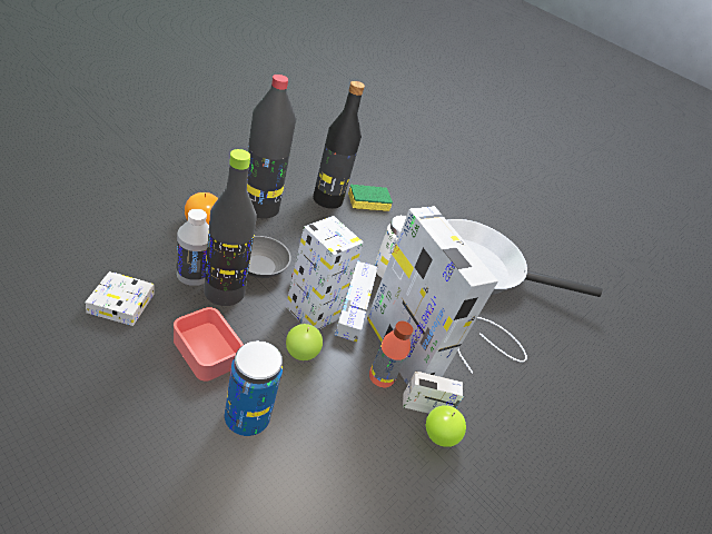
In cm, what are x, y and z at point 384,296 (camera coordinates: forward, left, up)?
(96.8, -5.2, -5.4)

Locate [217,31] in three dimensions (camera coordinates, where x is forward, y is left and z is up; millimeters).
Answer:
(1909, 502, 853)

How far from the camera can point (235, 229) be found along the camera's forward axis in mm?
854

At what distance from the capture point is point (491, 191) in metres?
1.536

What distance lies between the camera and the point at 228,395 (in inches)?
29.79

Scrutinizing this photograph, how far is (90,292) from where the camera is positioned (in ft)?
3.022

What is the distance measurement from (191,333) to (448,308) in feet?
1.441

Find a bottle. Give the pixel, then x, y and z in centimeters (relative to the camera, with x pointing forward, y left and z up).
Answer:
(193, 248), at (92.9, 28.8, 3.2)

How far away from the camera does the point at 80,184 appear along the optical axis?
112.1 centimetres

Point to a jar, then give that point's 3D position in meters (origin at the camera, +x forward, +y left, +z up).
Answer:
(253, 387), at (0.709, 0.139, -0.163)

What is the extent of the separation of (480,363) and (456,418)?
0.208 metres

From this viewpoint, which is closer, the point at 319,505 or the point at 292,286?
the point at 319,505

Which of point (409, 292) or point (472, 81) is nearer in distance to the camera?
point (409, 292)

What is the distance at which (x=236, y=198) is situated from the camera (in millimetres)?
836

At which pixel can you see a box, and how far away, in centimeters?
(356, 302), 101.3 centimeters

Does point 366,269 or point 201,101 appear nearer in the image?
point 366,269

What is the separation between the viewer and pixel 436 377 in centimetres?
88.0

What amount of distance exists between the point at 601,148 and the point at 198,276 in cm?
165.4

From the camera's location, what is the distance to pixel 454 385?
0.877 m

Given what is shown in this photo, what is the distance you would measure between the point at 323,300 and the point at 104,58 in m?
1.151
